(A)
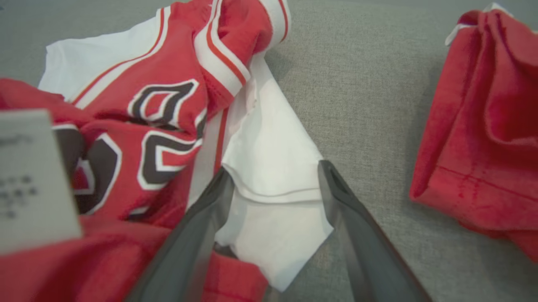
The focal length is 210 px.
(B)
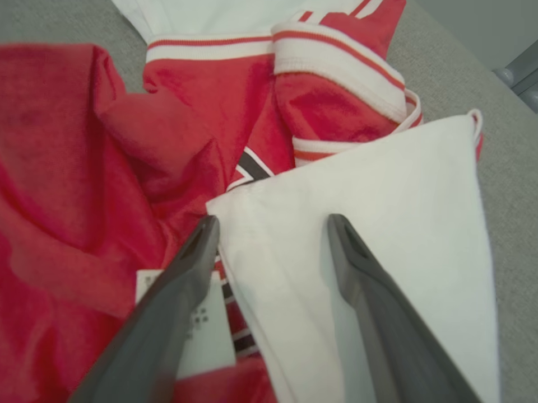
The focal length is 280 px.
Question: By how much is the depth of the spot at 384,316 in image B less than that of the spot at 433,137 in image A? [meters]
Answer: 0.027

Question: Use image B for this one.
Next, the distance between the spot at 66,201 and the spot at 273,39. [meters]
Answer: 0.107

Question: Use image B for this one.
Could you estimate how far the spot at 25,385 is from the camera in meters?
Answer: 0.082

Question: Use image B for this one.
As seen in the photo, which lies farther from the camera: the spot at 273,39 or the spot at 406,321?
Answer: spot at 273,39

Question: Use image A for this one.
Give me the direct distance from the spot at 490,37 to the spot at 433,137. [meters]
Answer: 0.054

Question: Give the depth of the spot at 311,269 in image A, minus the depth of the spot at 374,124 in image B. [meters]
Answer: -0.031

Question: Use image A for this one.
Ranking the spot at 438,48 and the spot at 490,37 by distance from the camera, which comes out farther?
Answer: spot at 438,48

